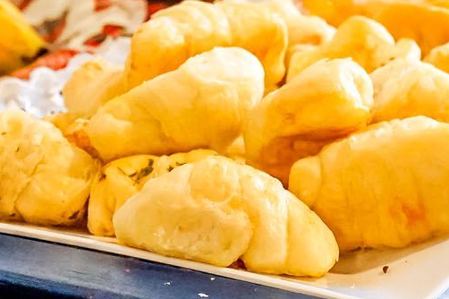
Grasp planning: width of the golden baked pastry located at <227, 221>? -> ~4.1 cm
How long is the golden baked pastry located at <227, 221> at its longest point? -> ~8.4 cm
